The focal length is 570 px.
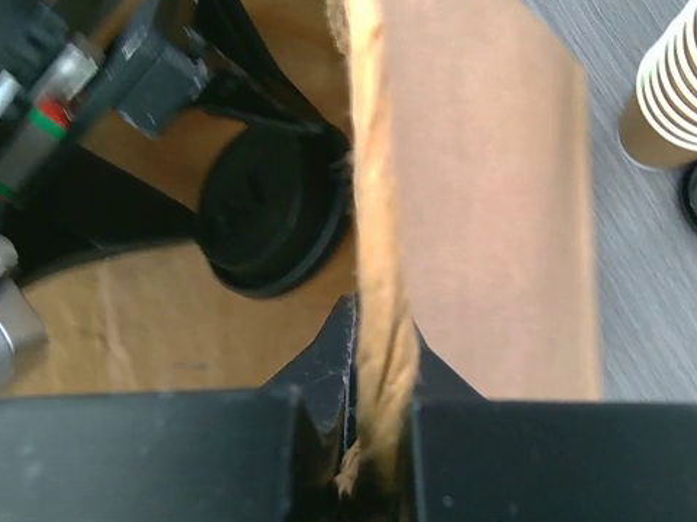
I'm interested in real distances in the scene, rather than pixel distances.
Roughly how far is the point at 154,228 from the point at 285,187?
0.195ft

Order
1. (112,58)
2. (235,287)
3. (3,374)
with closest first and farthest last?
1. (3,374)
2. (112,58)
3. (235,287)

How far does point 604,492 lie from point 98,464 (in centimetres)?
2.9

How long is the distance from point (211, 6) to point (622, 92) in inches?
15.36

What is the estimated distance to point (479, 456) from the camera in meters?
0.037

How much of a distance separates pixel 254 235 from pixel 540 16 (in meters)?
0.375

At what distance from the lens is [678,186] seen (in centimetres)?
44.4

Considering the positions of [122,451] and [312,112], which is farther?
[312,112]

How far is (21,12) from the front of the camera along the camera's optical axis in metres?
0.152

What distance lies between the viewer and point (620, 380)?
0.430 metres

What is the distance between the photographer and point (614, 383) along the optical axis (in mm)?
430

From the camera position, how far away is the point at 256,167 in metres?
0.254

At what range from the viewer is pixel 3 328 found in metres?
0.110

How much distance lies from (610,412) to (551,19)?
0.525 m

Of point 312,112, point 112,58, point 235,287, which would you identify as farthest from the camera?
point 235,287

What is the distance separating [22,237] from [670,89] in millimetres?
345

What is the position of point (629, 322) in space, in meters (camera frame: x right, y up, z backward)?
(0.222, -0.049, -0.435)

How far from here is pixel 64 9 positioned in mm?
164

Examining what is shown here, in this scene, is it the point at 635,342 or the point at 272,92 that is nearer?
the point at 272,92

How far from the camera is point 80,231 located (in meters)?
0.215

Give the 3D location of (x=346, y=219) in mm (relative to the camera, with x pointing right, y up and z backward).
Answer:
(-1, 18, -245)

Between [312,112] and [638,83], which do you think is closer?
[312,112]

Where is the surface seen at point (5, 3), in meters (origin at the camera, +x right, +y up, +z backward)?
(-0.089, 0.067, -0.150)
